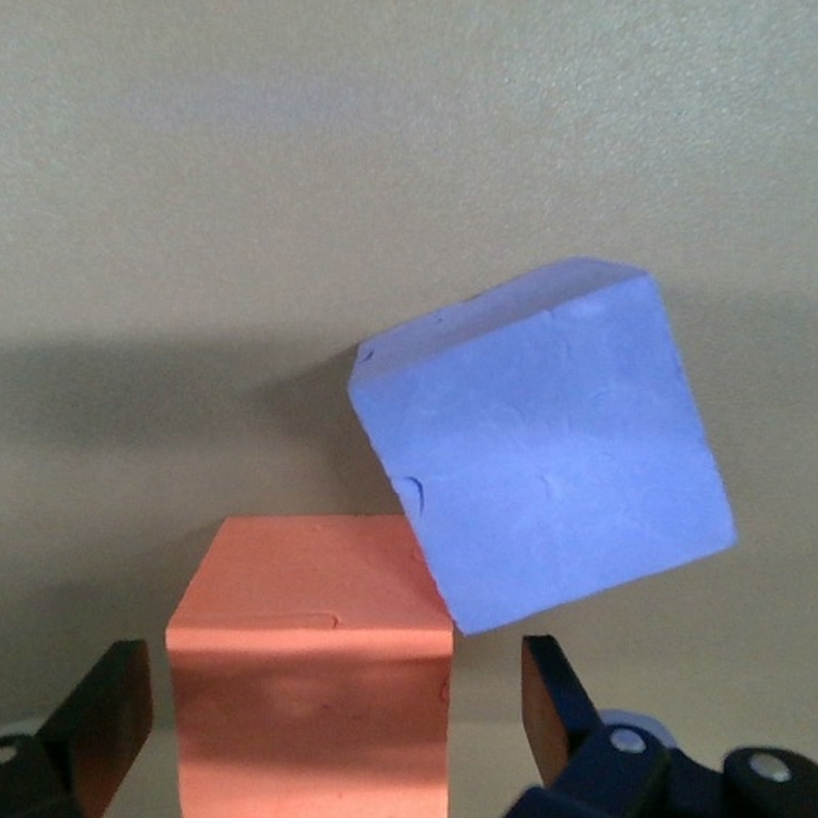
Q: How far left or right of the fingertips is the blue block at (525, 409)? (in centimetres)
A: 3.7 right
